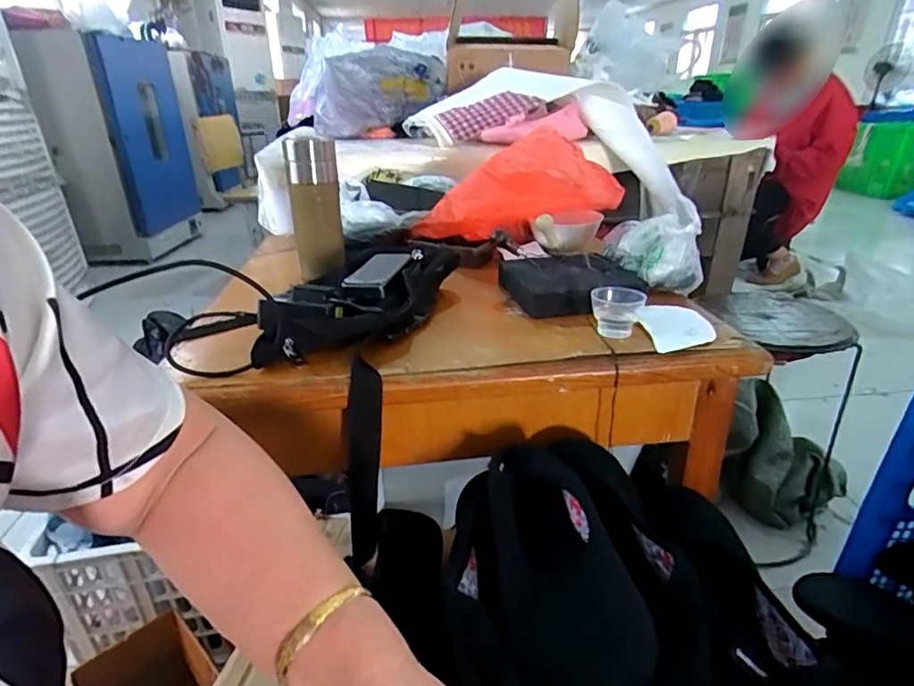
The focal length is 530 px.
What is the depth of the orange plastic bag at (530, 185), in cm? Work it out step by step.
Endpoints: (412, 236), (607, 169)
Real span ≈ 31.6 cm
Apparent span = sqrt((607 - 412)^2 + (236 - 169)^2) = 206 px
Depth = focal length * real span / apparent span = 530 * 31.6 / 206 = 81.3 cm
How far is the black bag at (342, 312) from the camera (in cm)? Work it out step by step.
Endpoints: (257, 313), (457, 266)
Real span ≈ 23.8 cm
Apparent span = sqrt((457 - 257)^2 + (313 - 266)^2) = 205 px
Depth = focal length * real span / apparent span = 530 * 23.8 / 205 = 61.5 cm
